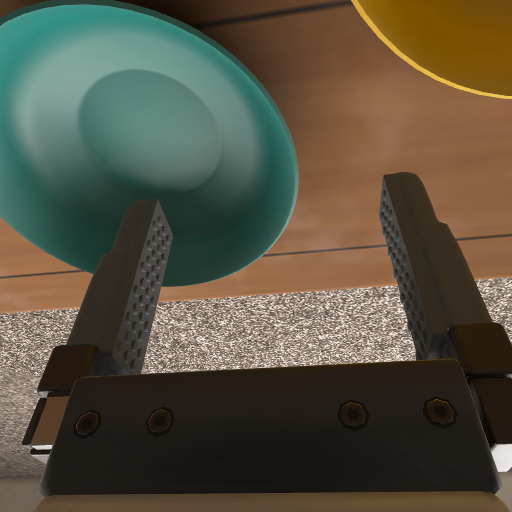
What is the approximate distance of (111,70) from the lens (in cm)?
17.2

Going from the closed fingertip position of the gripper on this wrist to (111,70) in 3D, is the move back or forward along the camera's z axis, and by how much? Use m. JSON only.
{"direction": "forward", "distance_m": 0.043}

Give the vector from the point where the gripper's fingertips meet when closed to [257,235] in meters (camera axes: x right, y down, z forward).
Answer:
(-0.004, 0.005, 0.075)

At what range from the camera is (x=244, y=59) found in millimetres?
175

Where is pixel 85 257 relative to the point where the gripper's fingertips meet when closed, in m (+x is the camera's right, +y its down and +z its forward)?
(-0.095, 0.017, 0.086)

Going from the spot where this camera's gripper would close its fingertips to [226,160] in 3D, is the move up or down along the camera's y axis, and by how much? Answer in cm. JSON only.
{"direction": "up", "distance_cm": 3.2}

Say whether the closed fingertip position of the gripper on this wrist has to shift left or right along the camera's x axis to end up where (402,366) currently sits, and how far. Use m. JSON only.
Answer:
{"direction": "right", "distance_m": 0.020}

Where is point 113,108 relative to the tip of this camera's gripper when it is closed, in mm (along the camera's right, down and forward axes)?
(-70, -52, 56)

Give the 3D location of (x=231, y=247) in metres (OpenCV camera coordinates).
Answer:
(-0.013, -0.005, 0.216)

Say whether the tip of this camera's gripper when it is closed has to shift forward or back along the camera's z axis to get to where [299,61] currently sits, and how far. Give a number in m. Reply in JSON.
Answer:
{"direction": "forward", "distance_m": 0.045}

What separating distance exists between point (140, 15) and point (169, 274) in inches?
5.17

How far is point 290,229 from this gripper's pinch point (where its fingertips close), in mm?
120

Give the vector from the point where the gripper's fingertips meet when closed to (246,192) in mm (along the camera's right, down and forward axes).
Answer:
(-9, -17, 80)

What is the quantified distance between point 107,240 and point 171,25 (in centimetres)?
12.9

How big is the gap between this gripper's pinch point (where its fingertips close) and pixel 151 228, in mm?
37

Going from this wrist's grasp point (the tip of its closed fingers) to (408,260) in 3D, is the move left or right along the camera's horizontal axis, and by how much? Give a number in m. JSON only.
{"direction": "right", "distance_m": 0.032}

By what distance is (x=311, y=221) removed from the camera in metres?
0.243

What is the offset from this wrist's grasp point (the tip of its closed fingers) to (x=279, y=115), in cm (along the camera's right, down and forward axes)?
(0.4, -3.5, 1.7)

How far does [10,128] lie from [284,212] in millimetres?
127

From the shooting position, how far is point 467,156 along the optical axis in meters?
0.207
